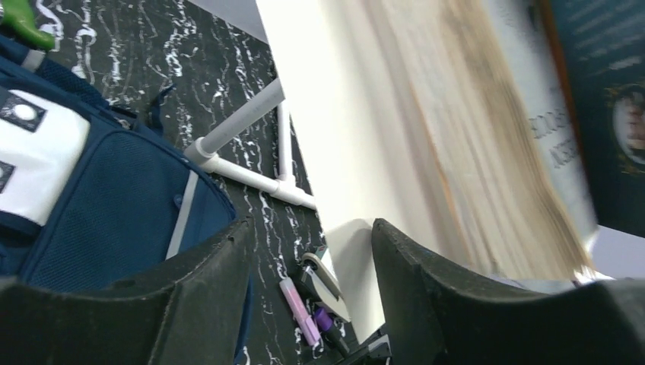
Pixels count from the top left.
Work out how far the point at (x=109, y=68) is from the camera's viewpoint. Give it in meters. 0.460 m.
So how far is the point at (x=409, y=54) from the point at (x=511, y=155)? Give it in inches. 2.6 in.
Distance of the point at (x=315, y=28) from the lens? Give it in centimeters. 14.2 cm.
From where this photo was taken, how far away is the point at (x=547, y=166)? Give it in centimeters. 15.7 cm.
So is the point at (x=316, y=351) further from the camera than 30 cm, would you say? Yes.
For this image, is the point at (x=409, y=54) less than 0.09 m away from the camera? No.
